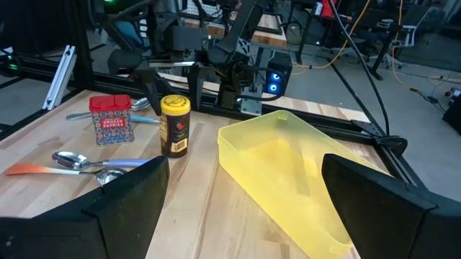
- If someone wants the gripper to back off from the lid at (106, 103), which way, left or right, should they move it in the camera's view?
- right
- Because of the lid, which side of the frame is the safe lane, right or left?
- right
